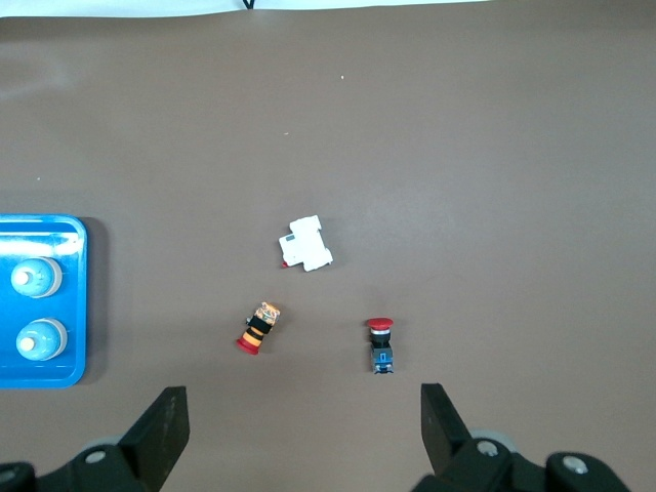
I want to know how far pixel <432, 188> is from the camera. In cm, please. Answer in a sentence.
Seen from the camera, pixel <432, 188> lies at a depth of 62.5 cm.

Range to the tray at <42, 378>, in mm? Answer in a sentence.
The tray at <42, 378> lies at roughly 596 mm from the camera.

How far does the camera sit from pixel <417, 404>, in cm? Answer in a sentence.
The distance between the lens and pixel <417, 404> is 61.8 cm.

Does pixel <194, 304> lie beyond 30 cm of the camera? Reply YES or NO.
YES

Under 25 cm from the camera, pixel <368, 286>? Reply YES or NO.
NO

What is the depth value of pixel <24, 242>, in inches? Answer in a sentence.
Pixel <24, 242> is at a depth of 24.7 in.

